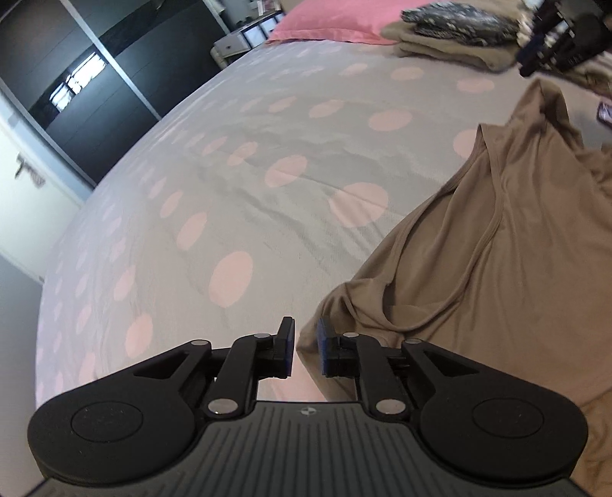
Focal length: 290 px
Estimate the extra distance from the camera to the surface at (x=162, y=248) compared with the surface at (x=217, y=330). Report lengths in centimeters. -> Approximately 14.7 cm.
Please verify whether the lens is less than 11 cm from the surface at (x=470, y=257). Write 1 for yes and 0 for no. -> 0
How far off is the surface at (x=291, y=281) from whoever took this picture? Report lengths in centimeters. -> Approximately 29.5 cm.
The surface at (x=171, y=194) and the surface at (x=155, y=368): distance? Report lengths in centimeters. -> Approximately 56.9 cm.
